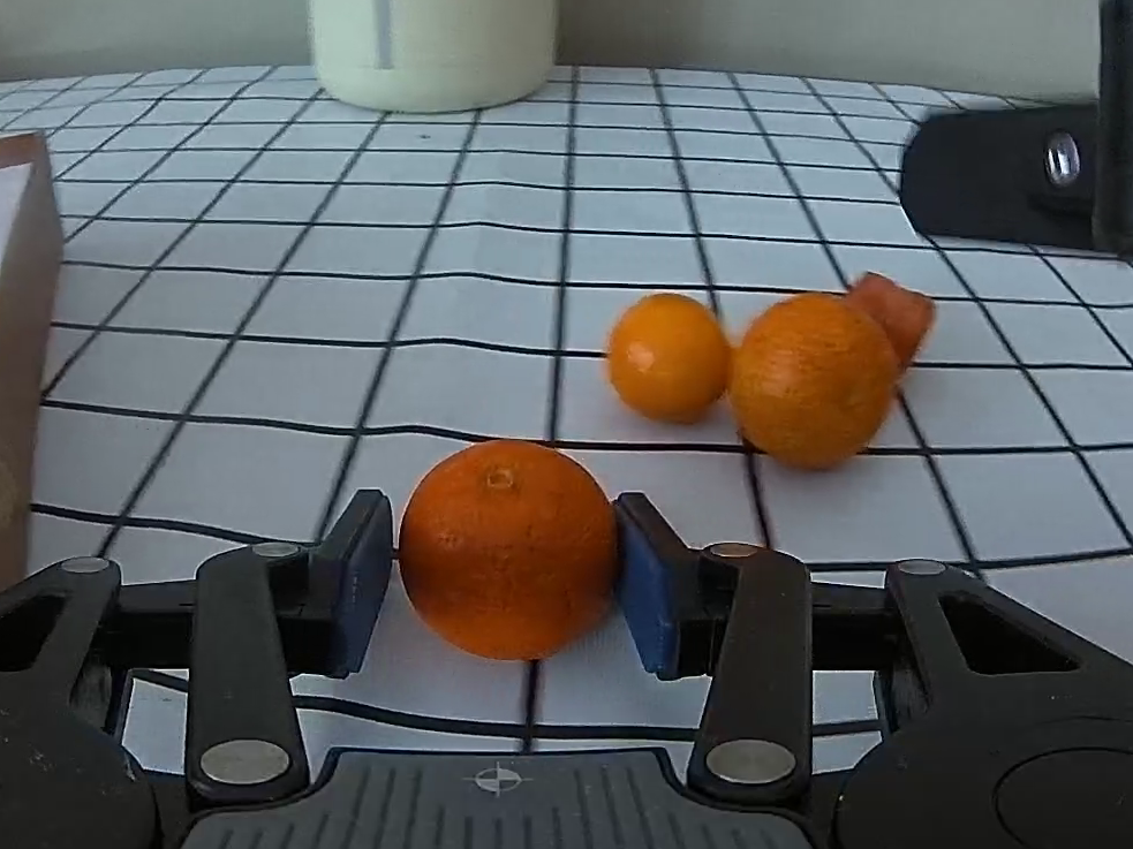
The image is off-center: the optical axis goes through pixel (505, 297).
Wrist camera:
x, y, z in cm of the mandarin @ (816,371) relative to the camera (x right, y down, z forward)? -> (6.8, 1.3, 17.6)
